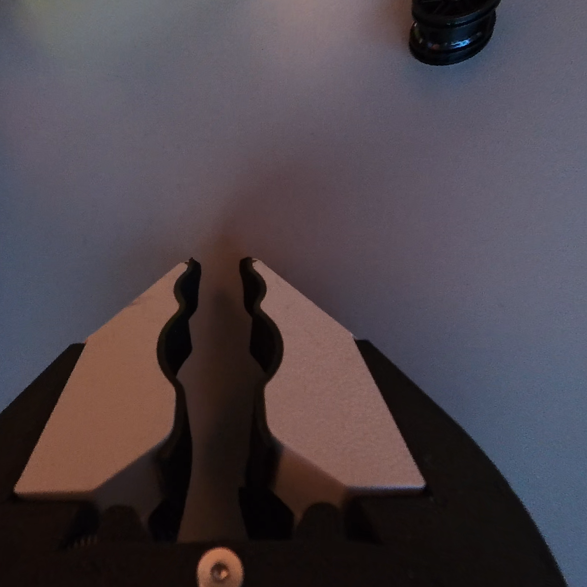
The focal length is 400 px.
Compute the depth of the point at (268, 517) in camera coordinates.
Around 5.0 in.
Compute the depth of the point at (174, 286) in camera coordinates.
Around 4.4 in.
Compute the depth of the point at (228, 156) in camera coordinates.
Around 7.2 in.
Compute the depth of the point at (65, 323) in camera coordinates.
Around 6.7 in.
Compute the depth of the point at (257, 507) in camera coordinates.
Around 5.1 in.
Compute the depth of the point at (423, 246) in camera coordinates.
Around 5.9 in.
